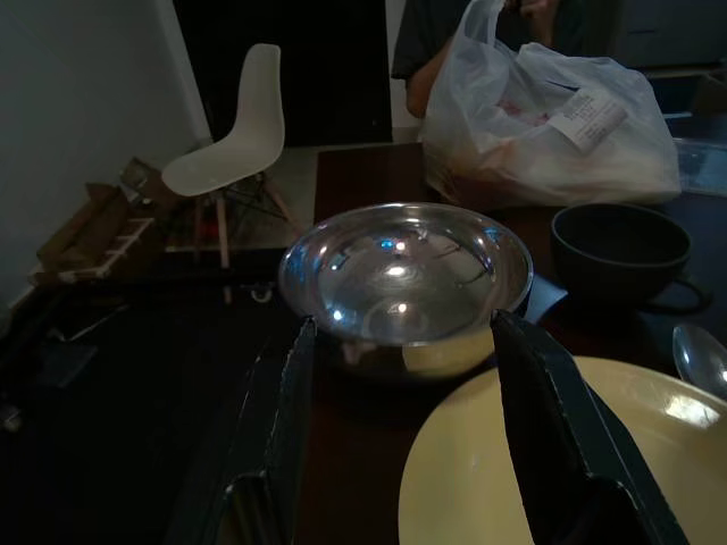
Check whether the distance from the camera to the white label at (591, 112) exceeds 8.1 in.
Yes
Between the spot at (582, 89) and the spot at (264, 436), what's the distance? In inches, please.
Roughly 20.5 in
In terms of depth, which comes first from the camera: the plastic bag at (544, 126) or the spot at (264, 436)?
The spot at (264, 436)
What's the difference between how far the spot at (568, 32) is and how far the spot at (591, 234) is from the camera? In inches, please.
Roughly 24.8 in
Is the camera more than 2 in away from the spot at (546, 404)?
Yes
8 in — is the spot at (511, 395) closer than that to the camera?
Yes
